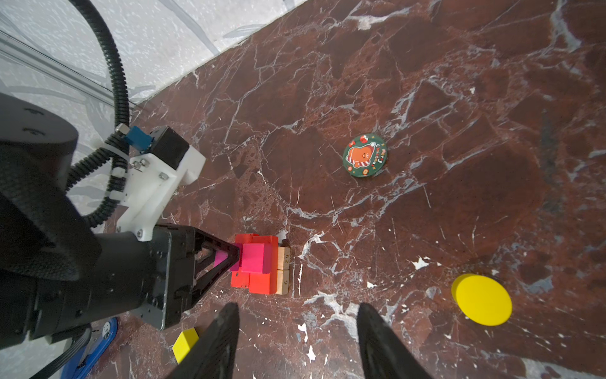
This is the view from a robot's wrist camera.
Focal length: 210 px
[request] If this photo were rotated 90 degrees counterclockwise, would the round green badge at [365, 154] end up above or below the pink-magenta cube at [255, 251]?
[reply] Above.
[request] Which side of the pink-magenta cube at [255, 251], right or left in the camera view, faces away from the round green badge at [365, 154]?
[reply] Left.
